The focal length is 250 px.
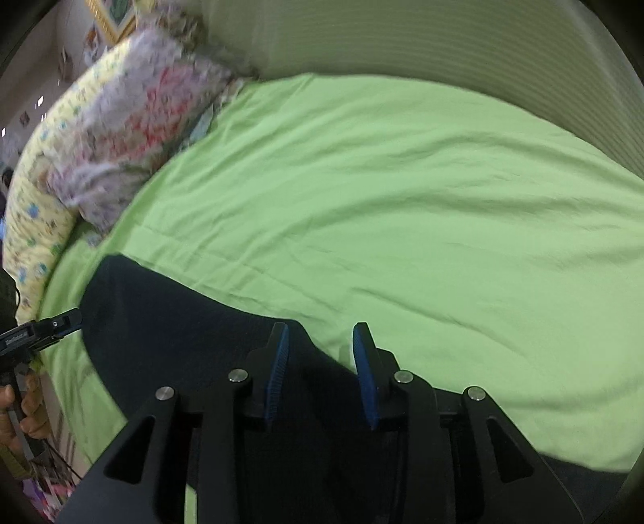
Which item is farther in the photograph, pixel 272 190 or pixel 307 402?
pixel 272 190

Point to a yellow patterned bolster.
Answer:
(36, 194)

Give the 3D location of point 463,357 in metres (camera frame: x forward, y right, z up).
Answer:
(0.127, 0.088, -0.055)

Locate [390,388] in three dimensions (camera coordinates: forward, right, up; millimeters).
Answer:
(74, 24, -41)

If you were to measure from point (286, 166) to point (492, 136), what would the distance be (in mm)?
208

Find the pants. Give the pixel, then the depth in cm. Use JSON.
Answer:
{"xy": [169, 318], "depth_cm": 17.3}

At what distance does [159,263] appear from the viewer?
236 millimetres

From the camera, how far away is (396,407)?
6.8 centimetres

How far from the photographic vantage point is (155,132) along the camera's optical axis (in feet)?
1.01

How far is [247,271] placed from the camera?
202mm

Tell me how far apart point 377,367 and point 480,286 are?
0.11m

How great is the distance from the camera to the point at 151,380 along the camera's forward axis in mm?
146

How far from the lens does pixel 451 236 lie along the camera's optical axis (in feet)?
0.53

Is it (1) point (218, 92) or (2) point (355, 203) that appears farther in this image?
(1) point (218, 92)

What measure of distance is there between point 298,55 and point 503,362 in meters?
0.45

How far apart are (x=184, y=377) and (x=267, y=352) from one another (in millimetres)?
104

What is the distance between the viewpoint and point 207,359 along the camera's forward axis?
0.15m

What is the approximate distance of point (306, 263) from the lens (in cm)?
18.9

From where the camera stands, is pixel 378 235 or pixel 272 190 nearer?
pixel 378 235
